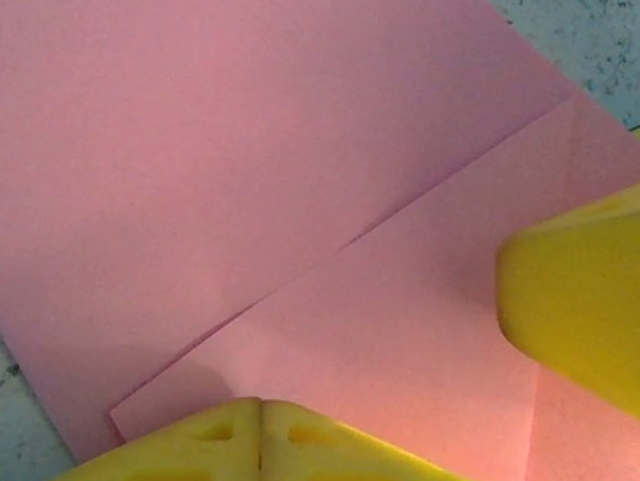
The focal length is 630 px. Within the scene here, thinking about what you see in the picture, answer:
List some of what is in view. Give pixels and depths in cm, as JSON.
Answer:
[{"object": "sheet", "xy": [187, 113], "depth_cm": 9.7}]

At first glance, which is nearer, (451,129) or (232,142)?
(232,142)

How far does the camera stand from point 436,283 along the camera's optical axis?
11.5cm

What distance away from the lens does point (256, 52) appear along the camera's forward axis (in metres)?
0.105

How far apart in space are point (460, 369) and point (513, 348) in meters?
0.013

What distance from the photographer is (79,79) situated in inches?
3.53

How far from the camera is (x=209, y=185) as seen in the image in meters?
0.098

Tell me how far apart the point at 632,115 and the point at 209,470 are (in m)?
0.129

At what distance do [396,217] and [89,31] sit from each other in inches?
2.37

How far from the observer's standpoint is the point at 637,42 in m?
0.157

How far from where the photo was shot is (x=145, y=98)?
94mm

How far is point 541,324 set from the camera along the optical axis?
0.093 meters

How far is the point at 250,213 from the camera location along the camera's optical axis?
0.330 ft

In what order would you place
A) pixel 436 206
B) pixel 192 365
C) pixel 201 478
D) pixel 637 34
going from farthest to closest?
pixel 637 34 → pixel 436 206 → pixel 192 365 → pixel 201 478

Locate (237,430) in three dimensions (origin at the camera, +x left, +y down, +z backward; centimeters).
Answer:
(1.1, 2.4, -8.1)

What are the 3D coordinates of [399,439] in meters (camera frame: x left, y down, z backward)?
(-0.013, 0.033, -0.109)

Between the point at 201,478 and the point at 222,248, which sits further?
the point at 222,248
